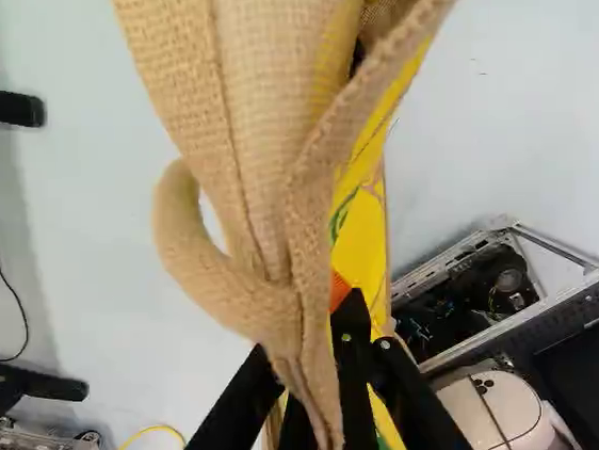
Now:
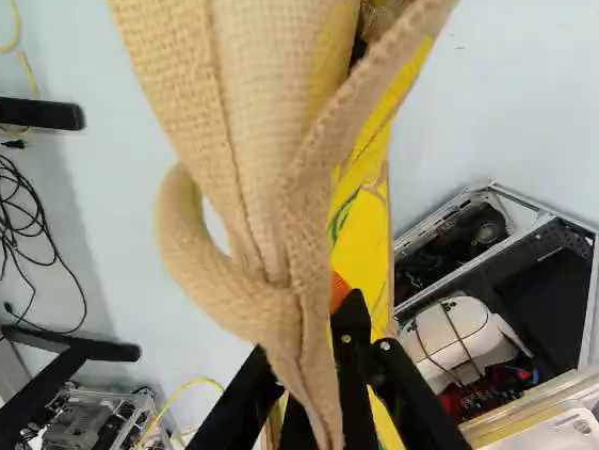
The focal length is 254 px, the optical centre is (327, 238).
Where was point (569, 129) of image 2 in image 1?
[590, 171]
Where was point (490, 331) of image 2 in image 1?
[542, 428]
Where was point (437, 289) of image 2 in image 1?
[460, 355]
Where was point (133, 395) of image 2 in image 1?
[76, 440]
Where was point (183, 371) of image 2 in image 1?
[138, 416]
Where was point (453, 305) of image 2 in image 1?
[489, 385]
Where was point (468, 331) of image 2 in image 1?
[517, 430]
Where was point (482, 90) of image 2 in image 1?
[502, 122]
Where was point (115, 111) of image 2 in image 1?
[83, 109]
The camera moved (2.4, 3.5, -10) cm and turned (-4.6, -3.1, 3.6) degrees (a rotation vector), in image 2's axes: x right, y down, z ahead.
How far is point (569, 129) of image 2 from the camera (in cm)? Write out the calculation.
Same point in image 1: (590, 171)
Lens distortion: too large to triangulate
Depth by eye ~ 65.2 cm
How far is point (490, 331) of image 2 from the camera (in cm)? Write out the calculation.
Same point in image 1: (542, 428)
Lens distortion: too large to triangulate
Depth by eye ~ 37.2 cm
